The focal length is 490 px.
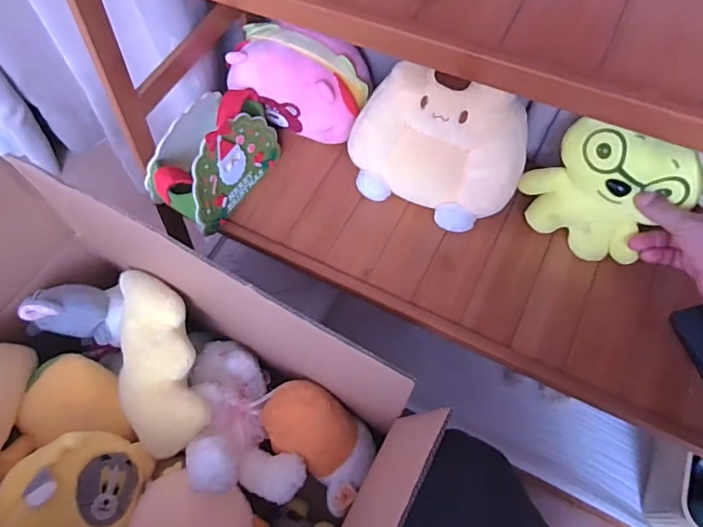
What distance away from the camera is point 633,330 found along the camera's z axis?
1.926ft

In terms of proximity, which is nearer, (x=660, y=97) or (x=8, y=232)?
(x=660, y=97)

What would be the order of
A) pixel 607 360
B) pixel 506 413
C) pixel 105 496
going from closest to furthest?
pixel 607 360, pixel 105 496, pixel 506 413

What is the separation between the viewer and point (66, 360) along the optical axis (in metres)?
0.733

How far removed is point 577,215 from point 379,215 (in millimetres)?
231

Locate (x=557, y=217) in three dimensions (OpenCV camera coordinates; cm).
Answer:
(24.5, -5.5, 61.0)

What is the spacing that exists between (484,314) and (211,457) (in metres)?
0.384

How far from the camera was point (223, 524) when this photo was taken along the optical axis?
662 millimetres

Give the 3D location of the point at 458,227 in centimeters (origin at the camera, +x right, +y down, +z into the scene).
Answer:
(12.9, -4.4, 61.5)

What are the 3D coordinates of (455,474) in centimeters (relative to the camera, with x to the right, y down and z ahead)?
(11.9, 24.3, 57.9)

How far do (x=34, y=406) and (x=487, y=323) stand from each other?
2.108 ft

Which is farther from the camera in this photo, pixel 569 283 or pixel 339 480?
pixel 339 480

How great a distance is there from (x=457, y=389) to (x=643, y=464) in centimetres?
29.9

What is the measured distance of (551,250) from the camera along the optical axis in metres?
0.622

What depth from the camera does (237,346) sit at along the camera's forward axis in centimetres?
83.8

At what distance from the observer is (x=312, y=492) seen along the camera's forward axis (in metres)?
0.822

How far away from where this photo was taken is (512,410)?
88.0cm

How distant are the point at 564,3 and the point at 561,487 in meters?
0.768

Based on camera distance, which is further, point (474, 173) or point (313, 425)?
point (313, 425)

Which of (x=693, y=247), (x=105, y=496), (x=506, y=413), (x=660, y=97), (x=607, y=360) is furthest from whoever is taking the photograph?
(x=506, y=413)

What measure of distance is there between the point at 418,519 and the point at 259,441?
0.286m

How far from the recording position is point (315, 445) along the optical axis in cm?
71.3

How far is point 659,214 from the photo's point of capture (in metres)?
0.529
